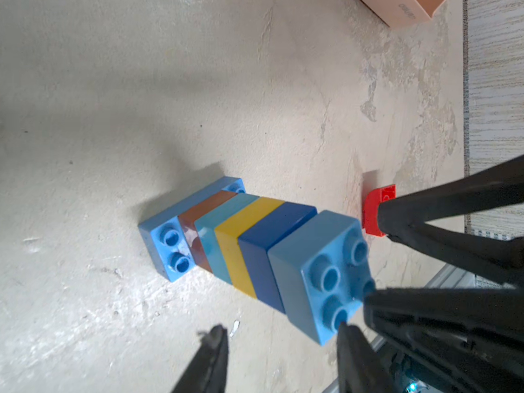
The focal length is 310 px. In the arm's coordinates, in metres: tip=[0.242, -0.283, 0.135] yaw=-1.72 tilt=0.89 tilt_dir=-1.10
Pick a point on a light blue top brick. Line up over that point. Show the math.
Light blue top brick: at (319, 275)
Spot straight below the gripper: (146, 262)
Offset right in the image ≈ 0.012 m
Offset up in the image ≈ 0.017 m (measured in the arm's xy plane; from this camera angle, the point appears below the landing spot)
Image right, in the arm's axes = (cos(yaw), sin(yaw)) = (cos(-1.72), sin(-1.72)) = (-0.149, -0.989)
Image up, in the arm's axes = (-sin(yaw), cos(yaw)) = (0.989, -0.149)
Move = offset right * image right + offset up * image up = 0.012 * (-0.149, -0.989) + 0.017 * (0.989, -0.149) = (0.015, -0.014) m
New position = tip + move = (0.242, -0.283) + (0.015, -0.014) = (0.257, -0.297) m
Distance to move = sqrt(0.015^2 + (-0.014)^2) = 0.021 m
Already lined up (within 0.02 m)? 0.021 >= 0.02, so no
